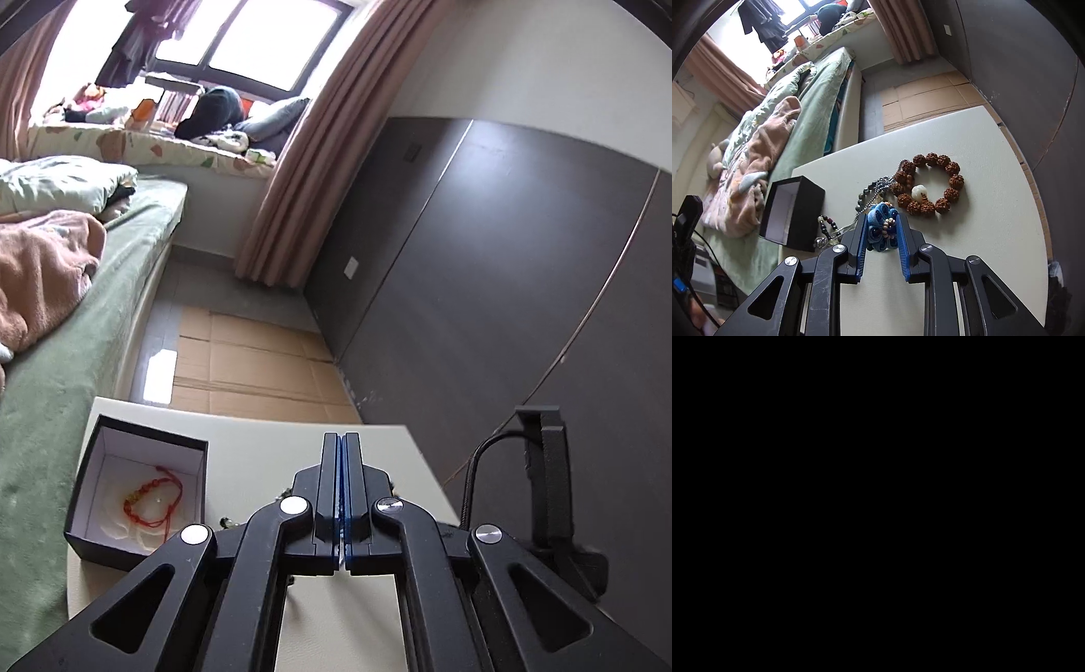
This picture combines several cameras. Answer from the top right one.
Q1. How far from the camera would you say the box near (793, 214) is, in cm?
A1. 20.4

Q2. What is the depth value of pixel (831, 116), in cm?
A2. 66.6

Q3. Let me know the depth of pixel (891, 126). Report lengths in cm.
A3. 94.4

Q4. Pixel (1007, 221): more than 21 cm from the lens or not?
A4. No.

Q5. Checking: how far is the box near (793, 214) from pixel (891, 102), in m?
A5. 1.074

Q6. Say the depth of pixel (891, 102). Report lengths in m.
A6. 1.067

